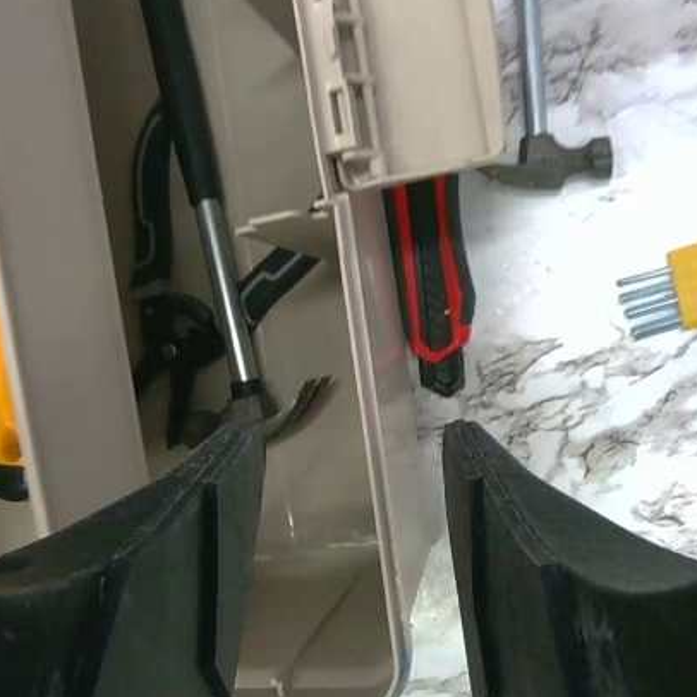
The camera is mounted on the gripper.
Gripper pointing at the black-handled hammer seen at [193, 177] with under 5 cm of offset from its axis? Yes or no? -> No.
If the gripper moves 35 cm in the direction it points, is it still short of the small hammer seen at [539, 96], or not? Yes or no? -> No.
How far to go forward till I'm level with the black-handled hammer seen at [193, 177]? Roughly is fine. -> 19 cm.
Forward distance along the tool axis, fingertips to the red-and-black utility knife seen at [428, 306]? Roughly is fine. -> 13 cm.
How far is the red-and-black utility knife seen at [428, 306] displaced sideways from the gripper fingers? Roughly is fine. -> 3 cm right.
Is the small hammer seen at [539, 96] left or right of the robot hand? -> Right.
